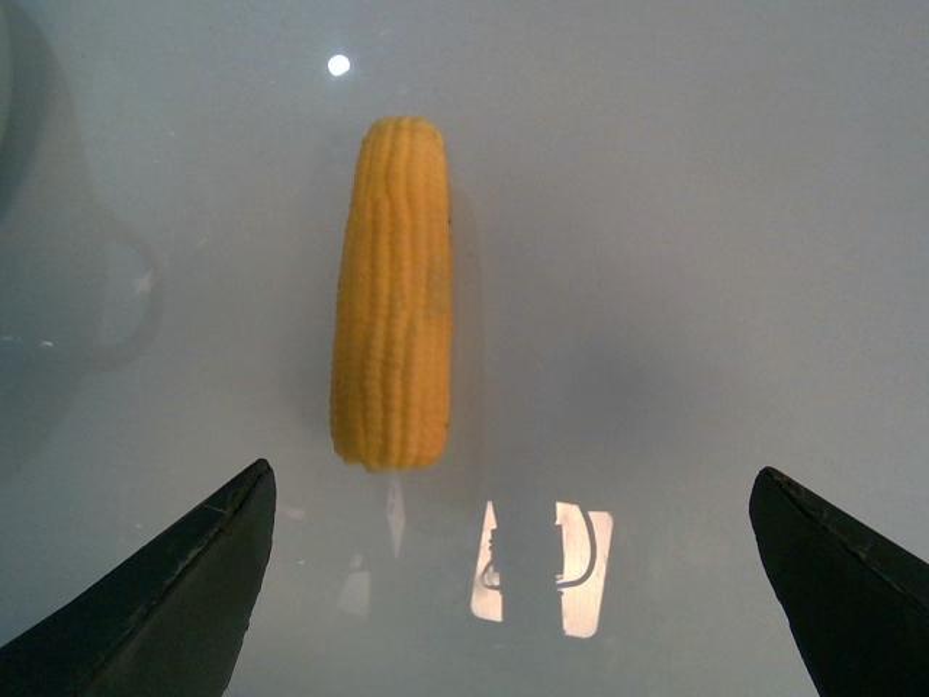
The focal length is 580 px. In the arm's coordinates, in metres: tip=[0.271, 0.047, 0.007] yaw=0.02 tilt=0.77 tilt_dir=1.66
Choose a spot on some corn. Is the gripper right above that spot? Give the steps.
Corn: pixel (394, 291)
Spot straight below the gripper: (503, 492)
Gap right in the image ≈ -0.044 m
Gap up in the image ≈ 0.077 m
Image right, in the arm's axes = (cos(yaw), sin(yaw)) = (cos(0.02), sin(0.02)) = (1.000, 0.020)
Image up, in the arm's axes = (-sin(yaw), cos(yaw)) = (-0.020, 1.000)
Move = gap right × image right + gap up × image up = -0.044 × (1.000, 0.020) + 0.077 × (-0.020, 1.000) = (-0.046, 0.076) m
New position = tip + move = (0.271, 0.047) + (-0.046, 0.076) = (0.225, 0.123) m
Length of the move = √((-0.046)² + 0.076²) = 0.089 m
Lined up (within 0.02 m)? 0.089 ≥ 0.02, so no
